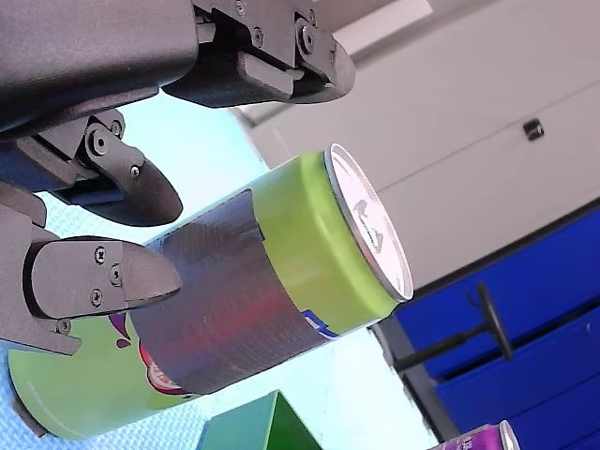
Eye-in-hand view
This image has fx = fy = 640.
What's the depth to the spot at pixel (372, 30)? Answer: About 2268 millimetres from the camera.
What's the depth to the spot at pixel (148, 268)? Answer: About 150 millimetres from the camera.
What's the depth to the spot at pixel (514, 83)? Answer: About 2102 millimetres from the camera.
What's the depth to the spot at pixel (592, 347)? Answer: About 2397 millimetres from the camera.
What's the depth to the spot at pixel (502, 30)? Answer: About 2041 millimetres from the camera.
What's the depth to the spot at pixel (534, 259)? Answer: About 2301 millimetres from the camera.
